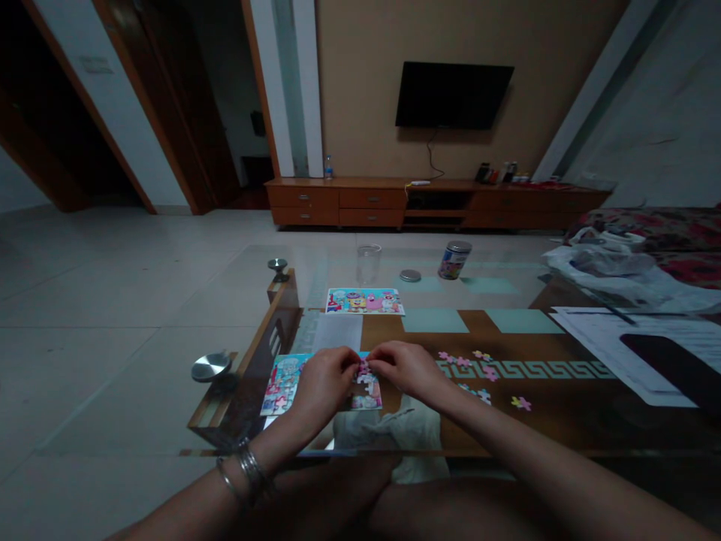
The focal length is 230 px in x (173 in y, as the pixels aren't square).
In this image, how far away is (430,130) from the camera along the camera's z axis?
65.07 inches

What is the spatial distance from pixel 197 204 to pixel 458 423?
2560 millimetres

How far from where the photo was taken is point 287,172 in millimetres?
1735

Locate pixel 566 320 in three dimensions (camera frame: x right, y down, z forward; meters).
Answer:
(0.404, 0.130, 0.472)

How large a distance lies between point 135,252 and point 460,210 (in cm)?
220.4

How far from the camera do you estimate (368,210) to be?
1.66 meters

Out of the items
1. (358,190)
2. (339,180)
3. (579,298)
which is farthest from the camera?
(339,180)

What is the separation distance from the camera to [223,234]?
1729mm

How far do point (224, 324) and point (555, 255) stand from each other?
3.925ft

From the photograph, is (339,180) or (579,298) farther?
(339,180)

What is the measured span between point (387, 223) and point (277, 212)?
804 mm

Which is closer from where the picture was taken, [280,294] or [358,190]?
[280,294]

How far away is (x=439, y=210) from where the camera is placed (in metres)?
1.72

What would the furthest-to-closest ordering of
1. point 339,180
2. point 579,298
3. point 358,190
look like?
point 339,180, point 358,190, point 579,298

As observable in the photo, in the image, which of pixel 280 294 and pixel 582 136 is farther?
pixel 582 136

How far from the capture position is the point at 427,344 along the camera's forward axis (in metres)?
0.73

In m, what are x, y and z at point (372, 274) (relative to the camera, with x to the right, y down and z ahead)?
(0.027, 0.011, 0.555)

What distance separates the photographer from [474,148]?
1.75m

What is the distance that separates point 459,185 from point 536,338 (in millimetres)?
1527

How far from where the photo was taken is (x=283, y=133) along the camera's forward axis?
1.57m

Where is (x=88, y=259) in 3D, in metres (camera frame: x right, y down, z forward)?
(-1.572, -0.084, 1.316)

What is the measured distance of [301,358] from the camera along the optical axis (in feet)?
1.20

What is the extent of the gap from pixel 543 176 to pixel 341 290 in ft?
7.35
